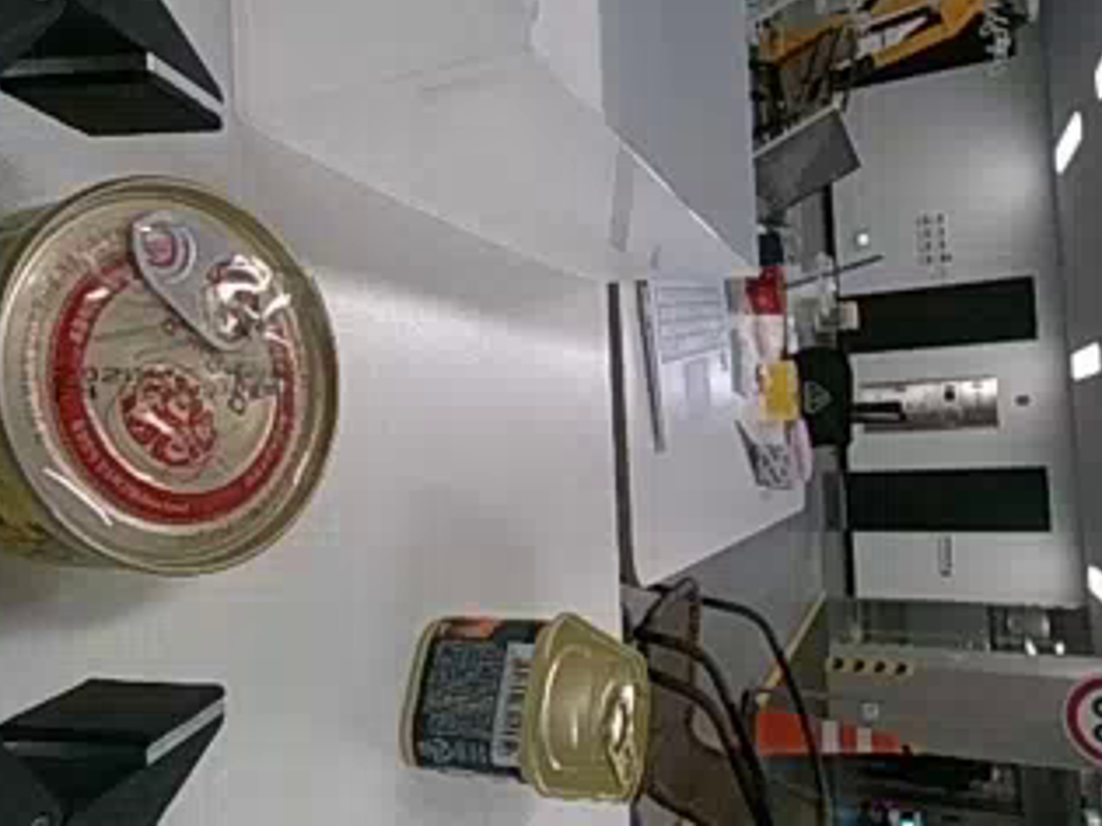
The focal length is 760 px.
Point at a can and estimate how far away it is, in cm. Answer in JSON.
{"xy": [152, 379], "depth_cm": 14.0}
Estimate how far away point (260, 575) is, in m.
0.197
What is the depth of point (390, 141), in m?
0.211
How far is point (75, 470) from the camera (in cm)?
12.6
